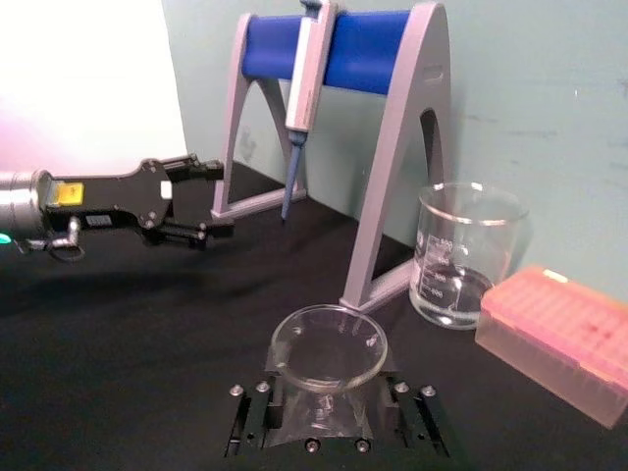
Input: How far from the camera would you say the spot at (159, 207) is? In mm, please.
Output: 326 mm
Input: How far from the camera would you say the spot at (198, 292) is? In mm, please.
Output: 416 mm
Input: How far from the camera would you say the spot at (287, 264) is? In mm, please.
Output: 467 mm
